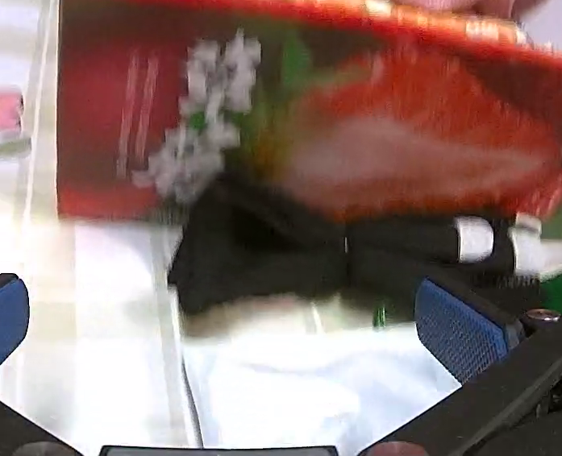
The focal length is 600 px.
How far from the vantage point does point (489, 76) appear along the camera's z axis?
0.779 feet

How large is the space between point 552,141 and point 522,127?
25 mm

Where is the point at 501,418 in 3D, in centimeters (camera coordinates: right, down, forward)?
(2.9, 2.6, 7.3)

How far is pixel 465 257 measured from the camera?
287 mm

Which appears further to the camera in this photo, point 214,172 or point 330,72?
point 214,172

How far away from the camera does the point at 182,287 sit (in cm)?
26.2

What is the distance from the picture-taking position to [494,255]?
11.54 inches

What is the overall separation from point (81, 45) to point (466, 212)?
0.209 metres

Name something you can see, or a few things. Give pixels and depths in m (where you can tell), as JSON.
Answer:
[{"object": "red strawberry-print box", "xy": [353, 114], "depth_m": 0.242}, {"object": "white cloth", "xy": [310, 383], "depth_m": 0.256}, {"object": "orange patterned roll", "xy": [360, 2]}]

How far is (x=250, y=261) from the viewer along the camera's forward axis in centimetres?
26.5

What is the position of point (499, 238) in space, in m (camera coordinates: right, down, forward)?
(0.114, 0.008, 0.300)

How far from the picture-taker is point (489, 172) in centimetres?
28.7

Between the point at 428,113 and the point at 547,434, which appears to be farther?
the point at 428,113

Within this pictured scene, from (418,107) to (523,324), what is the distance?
15.7 centimetres

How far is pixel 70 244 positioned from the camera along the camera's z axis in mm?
265

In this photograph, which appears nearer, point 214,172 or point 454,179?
point 214,172

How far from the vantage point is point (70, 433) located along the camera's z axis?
212 millimetres

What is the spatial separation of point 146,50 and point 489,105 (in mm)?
148
